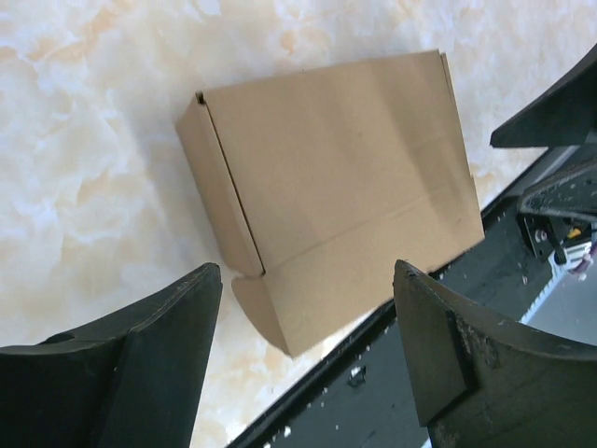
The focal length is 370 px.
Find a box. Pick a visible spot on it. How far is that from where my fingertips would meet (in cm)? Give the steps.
Where the fingertips would meet: at (305, 271), depth: about 14.9 cm
Box: at (330, 172), depth: about 20.5 cm
Ahead = object depth - fingertip depth = 20.5 - 14.9 = 5.6 cm
Right of the fingertips: about 1.4 cm
Down from the fingertips: about -4.8 cm
Total distance = sqrt(ahead^2 + right^2 + down^2) = sqrt(5.6^2 + 1.4^2 + (-4.8)^2) = 7.5 cm
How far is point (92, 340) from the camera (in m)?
0.07
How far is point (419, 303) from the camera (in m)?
0.11
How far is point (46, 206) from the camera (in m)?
0.18
